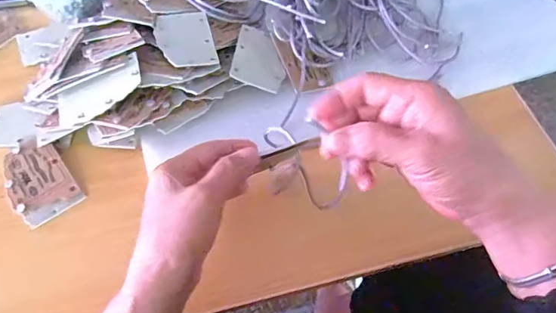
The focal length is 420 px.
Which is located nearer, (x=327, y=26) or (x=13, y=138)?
(x=13, y=138)

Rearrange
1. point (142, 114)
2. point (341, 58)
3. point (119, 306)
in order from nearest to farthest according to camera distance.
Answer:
point (119, 306), point (142, 114), point (341, 58)

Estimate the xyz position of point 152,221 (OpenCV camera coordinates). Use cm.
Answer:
(-8.2, 4.2, 27.3)

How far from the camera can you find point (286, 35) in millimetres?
454

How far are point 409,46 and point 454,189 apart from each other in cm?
25.9

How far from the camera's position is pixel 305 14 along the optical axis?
0.45m

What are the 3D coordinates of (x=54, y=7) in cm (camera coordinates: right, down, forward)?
(-24.9, -16.6, 46.5)

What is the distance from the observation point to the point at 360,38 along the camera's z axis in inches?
18.24

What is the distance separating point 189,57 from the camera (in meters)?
0.41

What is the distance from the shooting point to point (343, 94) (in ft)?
0.91

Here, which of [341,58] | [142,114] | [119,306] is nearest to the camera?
[119,306]

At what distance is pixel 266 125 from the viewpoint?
41.5cm

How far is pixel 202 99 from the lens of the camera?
40.8cm

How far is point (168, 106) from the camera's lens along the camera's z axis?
0.39m

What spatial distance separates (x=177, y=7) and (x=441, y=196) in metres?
0.34

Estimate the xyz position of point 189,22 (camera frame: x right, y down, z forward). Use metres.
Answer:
(-0.093, -0.141, 0.441)

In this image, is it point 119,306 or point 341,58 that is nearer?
point 119,306

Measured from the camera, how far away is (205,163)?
31.1 cm

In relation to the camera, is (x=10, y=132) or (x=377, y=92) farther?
(x=10, y=132)

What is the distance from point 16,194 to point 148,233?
18.3cm

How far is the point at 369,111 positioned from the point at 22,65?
38.9 centimetres

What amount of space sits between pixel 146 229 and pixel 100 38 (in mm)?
243

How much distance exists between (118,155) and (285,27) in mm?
222
